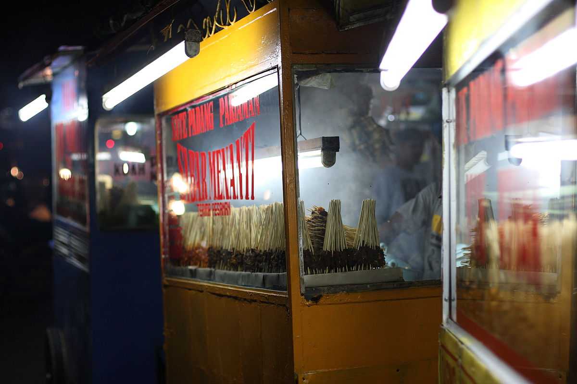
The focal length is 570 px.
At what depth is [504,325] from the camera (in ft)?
7.40

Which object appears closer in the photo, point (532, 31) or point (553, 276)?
point (532, 31)

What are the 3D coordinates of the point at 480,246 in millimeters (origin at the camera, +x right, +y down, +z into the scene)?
(926, 262, 2738)

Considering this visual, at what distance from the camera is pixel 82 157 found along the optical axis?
6008 millimetres

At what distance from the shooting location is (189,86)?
440 cm

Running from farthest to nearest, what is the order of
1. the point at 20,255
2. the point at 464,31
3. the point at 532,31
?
1. the point at 20,255
2. the point at 464,31
3. the point at 532,31

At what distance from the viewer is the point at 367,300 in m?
3.51

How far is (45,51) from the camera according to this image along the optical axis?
6.35m

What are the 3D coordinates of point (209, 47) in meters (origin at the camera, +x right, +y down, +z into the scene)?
(-0.58, -1.06, 4.15)

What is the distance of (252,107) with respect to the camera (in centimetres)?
380

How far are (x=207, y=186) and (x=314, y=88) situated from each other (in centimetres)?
128

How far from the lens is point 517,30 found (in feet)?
6.14

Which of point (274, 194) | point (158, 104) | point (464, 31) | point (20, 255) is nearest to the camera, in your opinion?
point (464, 31)

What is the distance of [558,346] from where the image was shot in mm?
2938

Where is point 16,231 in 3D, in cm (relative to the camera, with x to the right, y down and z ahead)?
(-824, 119, 1716)

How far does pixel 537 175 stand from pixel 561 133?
535 mm

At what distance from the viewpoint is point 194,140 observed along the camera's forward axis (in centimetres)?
452

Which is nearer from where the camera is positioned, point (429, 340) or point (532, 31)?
point (532, 31)

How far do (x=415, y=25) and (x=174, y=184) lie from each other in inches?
114

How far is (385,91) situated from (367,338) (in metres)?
3.46

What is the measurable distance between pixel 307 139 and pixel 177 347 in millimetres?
2331

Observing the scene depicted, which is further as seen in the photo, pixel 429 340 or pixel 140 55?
pixel 140 55

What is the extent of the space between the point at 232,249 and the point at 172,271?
0.98m
